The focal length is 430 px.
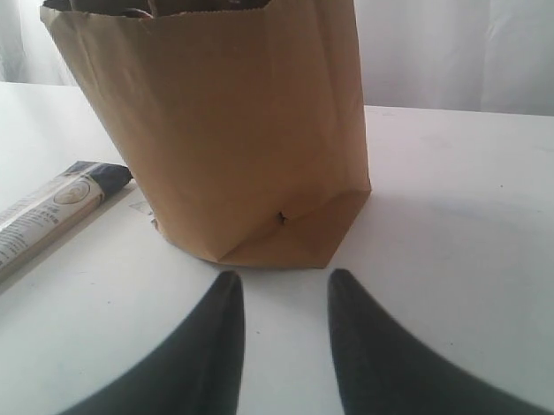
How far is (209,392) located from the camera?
0.261ft

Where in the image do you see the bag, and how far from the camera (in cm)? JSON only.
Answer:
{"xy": [234, 127], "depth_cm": 29.7}

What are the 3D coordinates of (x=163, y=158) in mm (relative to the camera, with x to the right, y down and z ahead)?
(-85, -37, 324)

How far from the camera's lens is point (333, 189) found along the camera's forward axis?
1.362ft

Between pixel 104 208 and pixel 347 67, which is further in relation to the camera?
pixel 104 208

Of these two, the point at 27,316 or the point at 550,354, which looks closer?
the point at 550,354

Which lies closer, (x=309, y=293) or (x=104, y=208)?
(x=309, y=293)

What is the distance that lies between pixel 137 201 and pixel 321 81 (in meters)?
0.31

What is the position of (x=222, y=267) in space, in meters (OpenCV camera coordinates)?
(-0.051, 0.057, 0.412)

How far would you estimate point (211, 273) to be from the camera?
1.337 feet

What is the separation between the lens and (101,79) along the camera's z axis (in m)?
0.30

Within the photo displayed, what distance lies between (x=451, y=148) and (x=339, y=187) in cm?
21.3

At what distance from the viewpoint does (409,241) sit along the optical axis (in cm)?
41.4

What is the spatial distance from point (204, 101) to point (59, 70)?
1230mm

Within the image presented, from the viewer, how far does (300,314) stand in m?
0.35

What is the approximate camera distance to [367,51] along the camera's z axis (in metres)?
0.74

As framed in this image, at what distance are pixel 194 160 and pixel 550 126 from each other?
1.656 feet

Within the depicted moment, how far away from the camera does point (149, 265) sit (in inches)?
16.74
